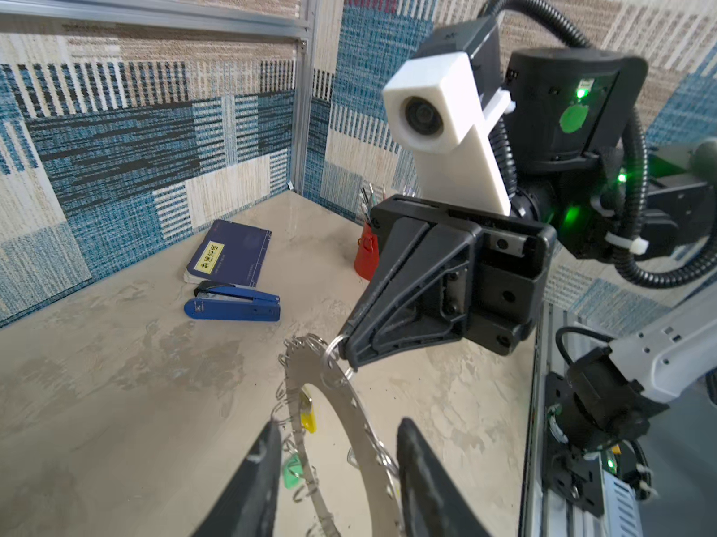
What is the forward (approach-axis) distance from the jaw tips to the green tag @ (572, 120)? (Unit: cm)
12.8 centimeters.
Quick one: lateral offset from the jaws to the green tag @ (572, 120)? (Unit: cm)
Right 13.9 centimeters.
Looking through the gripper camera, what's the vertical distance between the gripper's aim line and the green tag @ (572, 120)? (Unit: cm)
Up 7.7 centimeters.
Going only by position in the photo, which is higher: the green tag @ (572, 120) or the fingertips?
The green tag @ (572, 120).
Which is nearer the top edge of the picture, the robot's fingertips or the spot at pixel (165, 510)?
The robot's fingertips.
